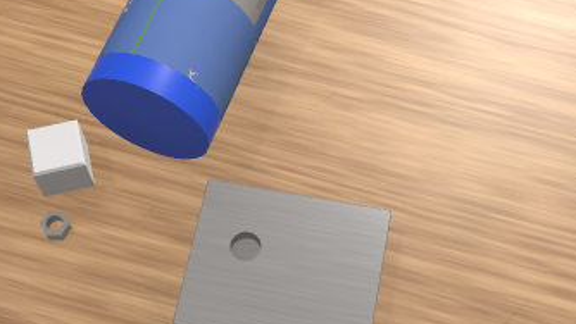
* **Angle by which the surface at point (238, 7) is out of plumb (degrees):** 41 degrees
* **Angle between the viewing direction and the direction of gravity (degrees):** 27 degrees
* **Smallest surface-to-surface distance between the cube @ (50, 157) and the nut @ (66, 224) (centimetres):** 1 centimetre
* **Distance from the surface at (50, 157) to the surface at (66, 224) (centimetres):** 3 centimetres
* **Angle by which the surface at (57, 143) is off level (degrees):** 0 degrees
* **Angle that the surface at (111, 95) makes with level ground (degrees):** 90 degrees
